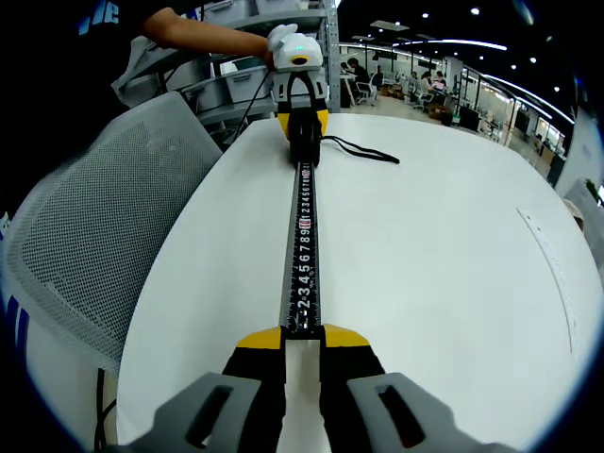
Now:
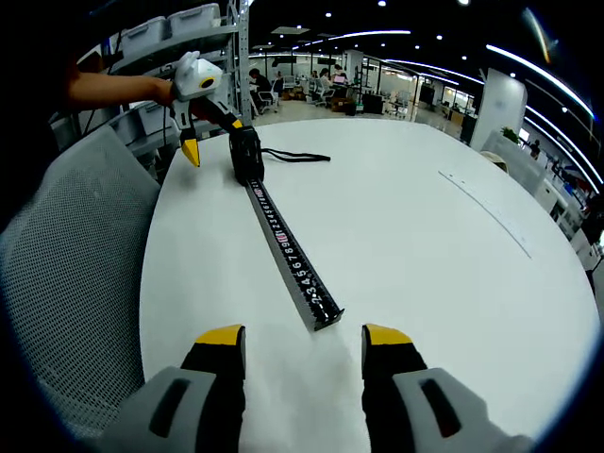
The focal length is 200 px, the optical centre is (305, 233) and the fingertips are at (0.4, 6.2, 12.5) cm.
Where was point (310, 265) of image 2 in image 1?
[317, 263]
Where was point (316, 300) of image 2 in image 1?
[303, 305]
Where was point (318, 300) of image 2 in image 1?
[305, 306]
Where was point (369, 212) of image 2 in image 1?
[420, 234]
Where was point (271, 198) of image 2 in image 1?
[315, 181]
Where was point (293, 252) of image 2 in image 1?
[309, 242]
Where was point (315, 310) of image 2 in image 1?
[293, 315]
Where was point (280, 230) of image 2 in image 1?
[308, 216]
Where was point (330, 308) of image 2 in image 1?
[312, 319]
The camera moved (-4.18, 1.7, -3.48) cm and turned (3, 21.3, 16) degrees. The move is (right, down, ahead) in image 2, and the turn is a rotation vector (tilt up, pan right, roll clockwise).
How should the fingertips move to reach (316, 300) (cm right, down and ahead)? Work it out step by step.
In image 1: (303, 305)
Lens distortion: small
Corrected for the turn = (303, 305) rotated by (-3, -21.3, -16) degrees = (249, 330)
Disparity in x = 249 - 316 = -67 px
Pixels from centre = 249 - 305 = -56 px
Depth = (focal length * move right - pixels from centre * move ahead) / disparity = (200 * (-4.18) - (-56) * (-3.48)) / (-67) = (-836 - 194.88) / (-67) = -1030.88 / (-67) = 15.4 cm
Right of the camera: about 0.9 cm
Down from the camera: about 5.4 cm
From the fingertips = (right, down, depth) - fingertips = (0.9, 5.4, 15.4) - (0.4, 6.2, 12.5) = (0.5, -0.8, 2.9) cm
Between the fingers? no
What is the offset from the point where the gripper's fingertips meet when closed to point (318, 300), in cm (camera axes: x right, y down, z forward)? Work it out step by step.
In image 1: (305, 306)
Lens distortion: small
Corrected for the turn = (305, 306) rotated by (-3, -21.3, -16) degrees = (251, 330)
Disparity in x = 251 - 318 = -67 px
Pixels from centre = 251 - 305 = -54 px
Depth = (focal length * move right - pixels from centre * move ahead) / disparity = (200 * (-4.18) - (-54) * (-3.48)) / (-67) = (-836 - 187.92) / (-67) = -1023.92 / (-67) = 15.3 cm
Right of the camera: about 1.0 cm
Down from the camera: about 5.3 cm
From the fingertips = (right, down, depth) - fingertips = (1.0, 5.3, 15.3) - (0.4, 6.2, 12.5) = (0.6, -0.9, 2.8) cm
Between the fingers? no
